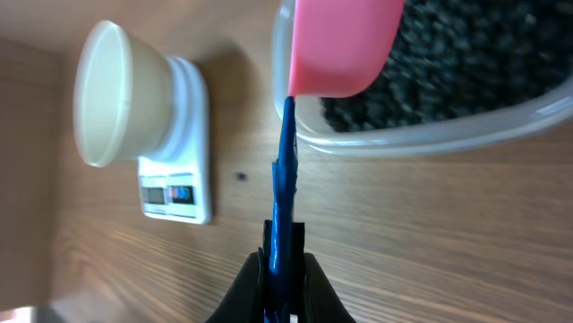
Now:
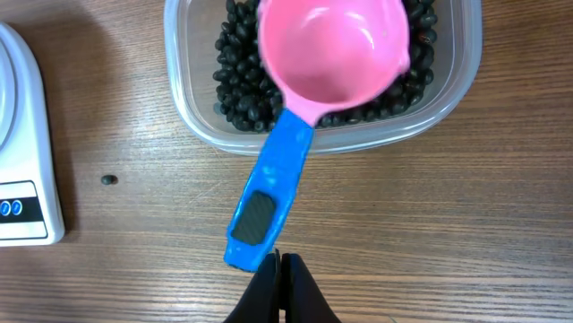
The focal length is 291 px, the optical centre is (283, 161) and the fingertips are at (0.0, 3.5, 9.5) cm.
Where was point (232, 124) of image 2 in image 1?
[329, 126]
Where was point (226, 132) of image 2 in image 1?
[320, 133]
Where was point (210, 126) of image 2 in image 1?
[308, 128]
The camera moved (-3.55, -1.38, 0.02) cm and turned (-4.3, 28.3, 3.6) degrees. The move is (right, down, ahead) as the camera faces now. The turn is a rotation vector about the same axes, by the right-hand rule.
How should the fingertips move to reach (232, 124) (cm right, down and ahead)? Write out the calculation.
In image 1: (329, 126)
Lens distortion: small
Corrected for the turn = (329, 126) rotated by (4.3, -28.3, -3.6) degrees = (177, 103)
Shift in x = 177 − 232 = -55 px
Pixels from centre = 177 − 283 = -106 px
Depth = (focal length × move right − pixels from centre × move ahead) / shift = (291 × (-3.55) − (-106) × 0.02) / (-55) = (-1033.05 − (-2.12)) / (-55) = -1030.93 / (-55) = 18.7 cm
Right of the camera = (x − centre x) × depth / focal length = (232 − 283) × 18.7 / 291 = -3.3 cm
Down from the camera = (y − centre y) × depth / focal length = (124 − 161) × 18.7 / 291 = -2.4 cm
From the fingertips = (right, down, depth) − fingertips = (-3.3, -2.4, 18.7) − (0.0, 3.5, 9.5) = (-3.3, -5.9, 9.2) cm
If I closed now, would that point be between the fingertips? no
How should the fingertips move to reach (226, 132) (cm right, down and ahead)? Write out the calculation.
In image 1: (320, 133)
Lens distortion: small
Corrected for the turn = (320, 133) rotated by (4.3, -28.3, -3.6) degrees = (168, 110)
Shift in x = 168 − 226 = -58 px
Pixels from centre = 168 − 283 = -115 px
Depth = (focal length × move right − pixels from centre × move ahead) / shift = (291 × (-3.55) − (-115) × 0.02) / (-58) = (-1033.05 − (-2.3)) / (-58) = -1030.75 / (-58) = 17.8 cm
Right of the camera = (x − centre x) × depth / focal length = (226 − 283) × 17.8 / 291 = -3.5 cm
Down from the camera = (y − centre y) × depth / focal length = (132 − 161) × 17.8 / 291 = -1.8 cm
From the fingertips = (right, down, depth) − fingertips = (-3.5, -1.8, 17.8) − (0.0, 3.5, 9.5) = (-3.5, -5.3, 8.3) cm
If I closed now, would that point be between the fingertips? no
